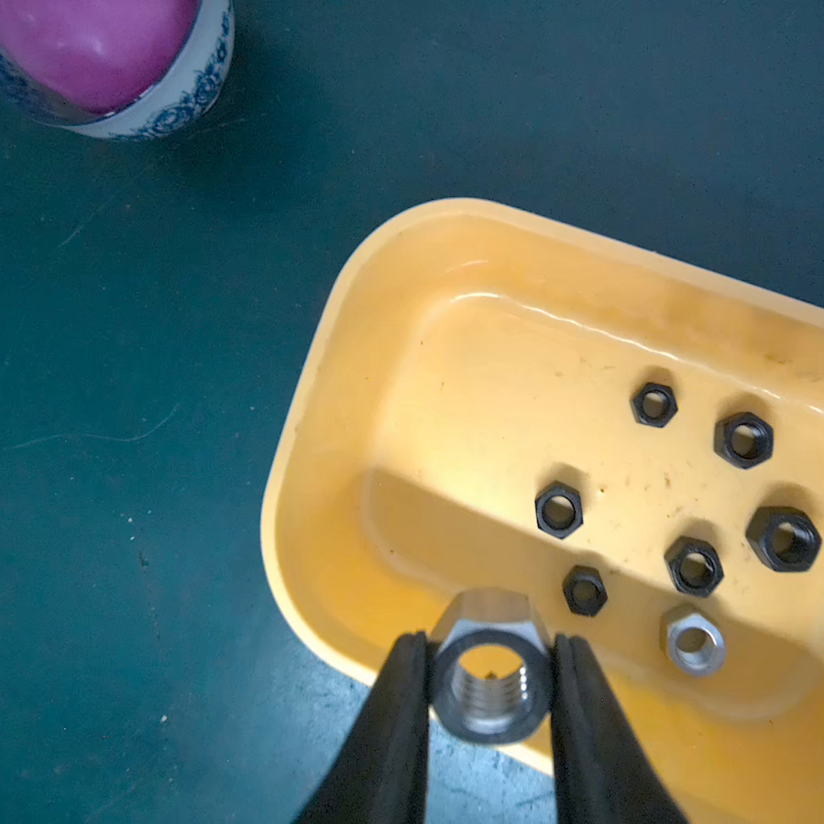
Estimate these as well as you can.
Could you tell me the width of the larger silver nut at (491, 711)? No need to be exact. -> 2 cm wide.
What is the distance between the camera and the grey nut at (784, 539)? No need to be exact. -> It's about 21 cm away.
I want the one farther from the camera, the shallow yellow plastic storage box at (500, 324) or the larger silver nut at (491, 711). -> The shallow yellow plastic storage box is further away.
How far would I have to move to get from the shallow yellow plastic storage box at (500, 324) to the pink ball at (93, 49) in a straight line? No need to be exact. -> Just about 20 cm.
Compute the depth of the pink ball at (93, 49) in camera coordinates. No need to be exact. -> Close to 18 cm.
